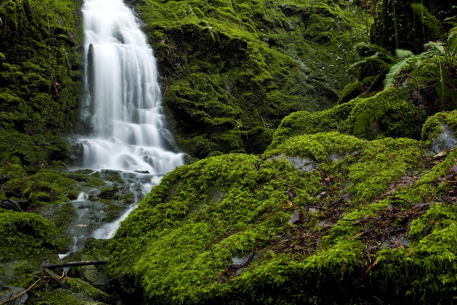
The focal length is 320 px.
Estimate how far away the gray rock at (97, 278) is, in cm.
307.2
